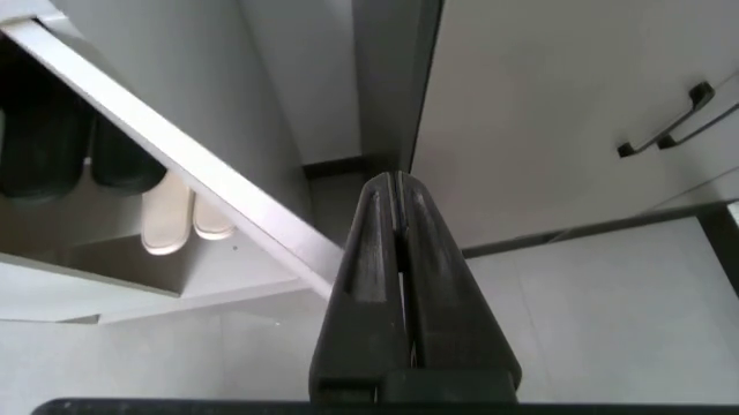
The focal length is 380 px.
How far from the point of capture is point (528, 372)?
907mm

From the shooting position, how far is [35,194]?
0.386 m

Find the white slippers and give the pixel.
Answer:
(185,213)

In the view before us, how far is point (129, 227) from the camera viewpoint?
61.9 cm

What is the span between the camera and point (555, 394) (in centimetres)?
89.5

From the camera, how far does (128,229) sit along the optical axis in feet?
2.029
